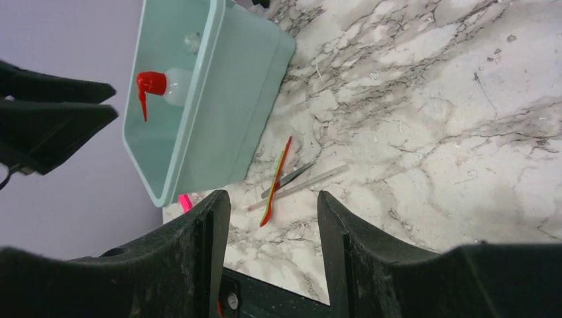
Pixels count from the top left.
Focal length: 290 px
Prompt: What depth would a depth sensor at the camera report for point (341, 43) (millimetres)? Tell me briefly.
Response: Around 345 millimeters.

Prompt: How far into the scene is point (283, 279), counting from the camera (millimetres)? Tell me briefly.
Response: About 425 millimeters from the camera.

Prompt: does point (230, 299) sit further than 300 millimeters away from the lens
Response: yes

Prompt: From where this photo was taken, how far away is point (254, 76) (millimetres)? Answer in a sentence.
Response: The depth is 366 millimeters.

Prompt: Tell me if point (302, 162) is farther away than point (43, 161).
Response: yes

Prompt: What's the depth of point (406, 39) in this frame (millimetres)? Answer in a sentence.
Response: It's about 289 millimeters away.

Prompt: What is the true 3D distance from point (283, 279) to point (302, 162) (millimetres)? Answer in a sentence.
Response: They're about 179 millimeters apart.

